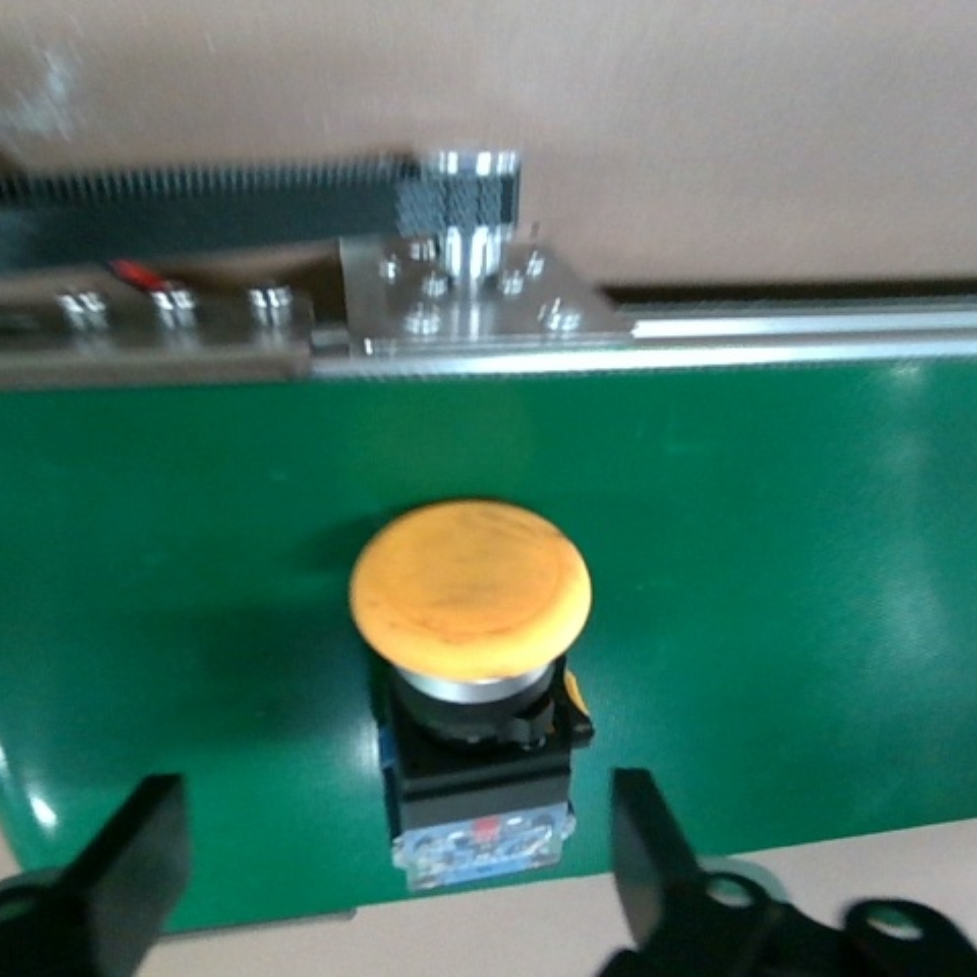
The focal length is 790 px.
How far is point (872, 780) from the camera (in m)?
0.207
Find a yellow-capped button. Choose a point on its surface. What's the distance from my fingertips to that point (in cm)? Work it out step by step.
Where the fingertips would meet: at (402, 795), depth ≈ 16.4 cm
Yellow-capped button: at (471, 591), depth ≈ 13.2 cm
Forward = object depth - fingertip depth = 13.2 - 16.4 = -3.2 cm
Right of the fingertips ≈ 1.4 cm
Down from the fingertips ≈ -4.7 cm
Total distance = √(forward² + right² + down²) = √((-3.2)² + 1.4² + (-4.7)²) = 5.9 cm
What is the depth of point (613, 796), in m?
0.145
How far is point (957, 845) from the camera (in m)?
0.386
